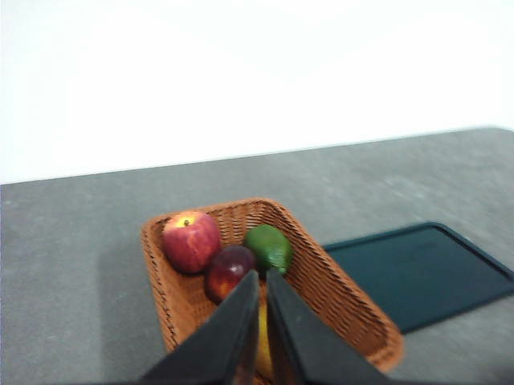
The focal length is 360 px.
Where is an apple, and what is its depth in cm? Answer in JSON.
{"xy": [190, 241], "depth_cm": 42.8}
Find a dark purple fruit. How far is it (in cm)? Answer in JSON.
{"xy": [229, 268], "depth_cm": 39.7}
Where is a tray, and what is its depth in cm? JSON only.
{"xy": [417, 273], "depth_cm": 49.4}
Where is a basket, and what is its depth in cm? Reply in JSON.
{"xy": [336, 300], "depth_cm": 38.6}
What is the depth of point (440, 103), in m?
0.988
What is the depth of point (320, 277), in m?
0.415
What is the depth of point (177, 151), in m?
0.771
